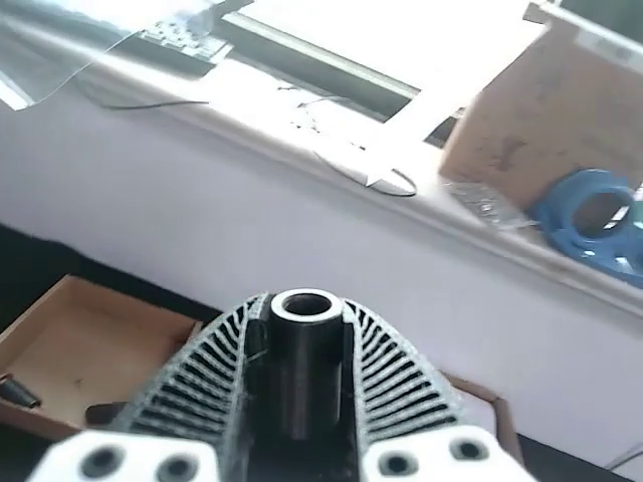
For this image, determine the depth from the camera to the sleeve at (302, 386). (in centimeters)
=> approx. 11.8 cm
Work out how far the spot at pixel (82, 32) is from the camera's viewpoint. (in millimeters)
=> approx. 394 mm
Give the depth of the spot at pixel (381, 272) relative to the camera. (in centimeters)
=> approx. 51.6 cm
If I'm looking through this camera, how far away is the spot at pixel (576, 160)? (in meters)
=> approx. 0.455 m
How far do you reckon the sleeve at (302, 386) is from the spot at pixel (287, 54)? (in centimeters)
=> approx. 49.7 cm
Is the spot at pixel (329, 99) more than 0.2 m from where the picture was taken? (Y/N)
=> Y
